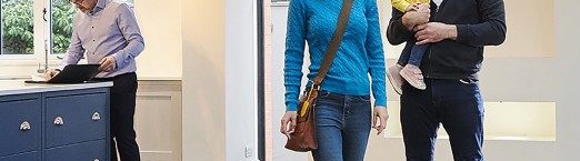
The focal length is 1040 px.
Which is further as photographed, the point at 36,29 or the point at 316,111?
the point at 36,29

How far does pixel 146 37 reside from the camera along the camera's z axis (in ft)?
24.1

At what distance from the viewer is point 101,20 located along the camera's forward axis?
6.00 m

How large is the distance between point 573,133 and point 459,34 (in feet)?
8.34

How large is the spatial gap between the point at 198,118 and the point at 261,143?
0.72 meters

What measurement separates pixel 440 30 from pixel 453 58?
0.13 m

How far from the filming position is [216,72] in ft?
21.6

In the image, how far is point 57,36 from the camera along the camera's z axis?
7861 mm

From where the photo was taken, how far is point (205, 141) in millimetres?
6630

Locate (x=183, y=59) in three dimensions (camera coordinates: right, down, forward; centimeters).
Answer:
(-67, -13, 666)

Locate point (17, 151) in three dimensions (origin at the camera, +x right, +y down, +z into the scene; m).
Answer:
(-1.27, 0.33, 4.89)

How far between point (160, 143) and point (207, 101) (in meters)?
0.57

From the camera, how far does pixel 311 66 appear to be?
11.2 feet

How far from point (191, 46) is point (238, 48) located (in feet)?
1.02

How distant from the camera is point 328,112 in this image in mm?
3334

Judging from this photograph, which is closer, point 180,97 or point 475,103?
point 475,103

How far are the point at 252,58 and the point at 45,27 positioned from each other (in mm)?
1802

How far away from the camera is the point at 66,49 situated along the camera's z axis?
7.85 m

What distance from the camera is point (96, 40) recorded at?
6026 millimetres

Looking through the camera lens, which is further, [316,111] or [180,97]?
[180,97]

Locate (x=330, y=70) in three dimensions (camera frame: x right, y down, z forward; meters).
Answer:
(0.13, -0.03, 3.33)
